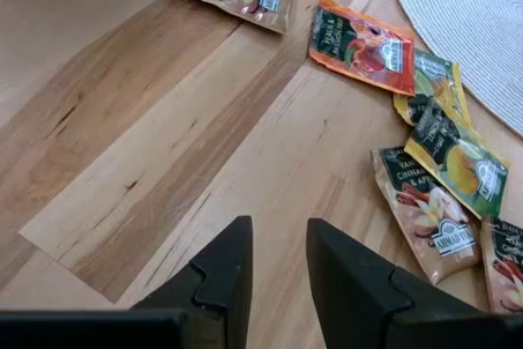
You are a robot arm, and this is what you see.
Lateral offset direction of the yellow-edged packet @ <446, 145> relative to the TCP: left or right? Right.
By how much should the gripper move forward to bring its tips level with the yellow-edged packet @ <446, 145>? 12 centimeters.
